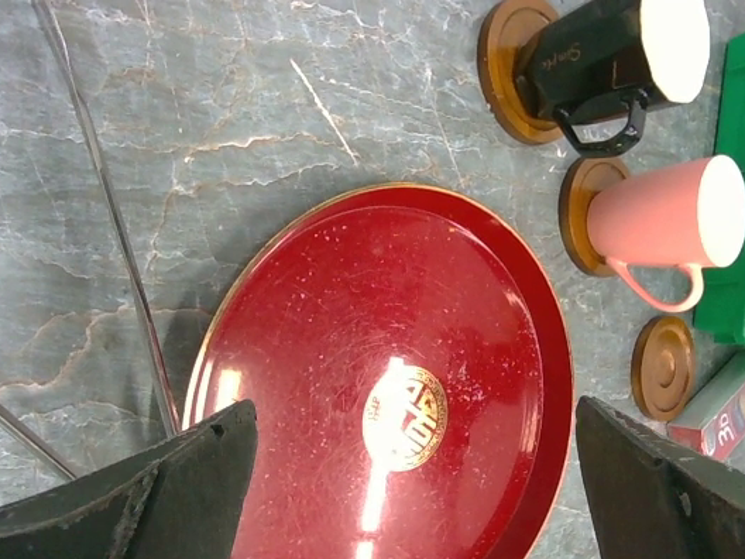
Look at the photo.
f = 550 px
| gripper tip distance to the brown coaster at (512, 24) | 36.9 cm. |
| the black mug at (613, 59) lateral offset from jaws | 12.1 cm right. |
| TCP to the black mug at (613, 59) along tool axis | 26.8 cm. |
